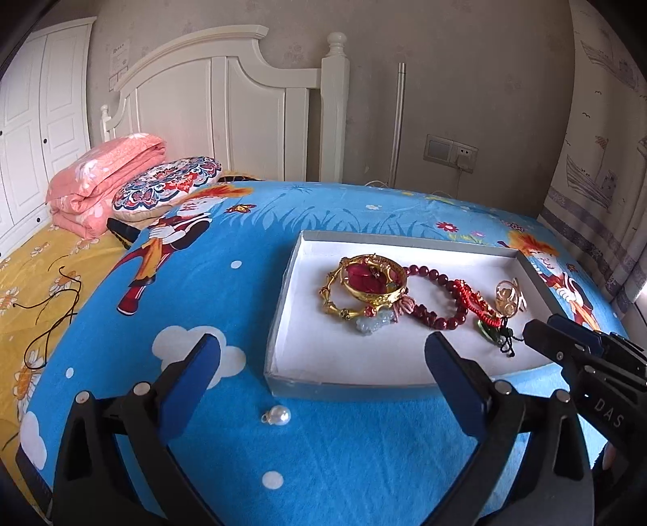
Work out how far the white tray at (283, 324) is from the camera's viewpoint. Answer in cm. -> Around 18.4 centimeters.
Which of the patterned pillow at (166, 188) or the white headboard at (243, 101) is the shorter distance from the camera? -> The patterned pillow is closer.
How far from the camera would you say the green pendant at (489, 331) is (cm)? -> Approximately 19.1 centimeters.
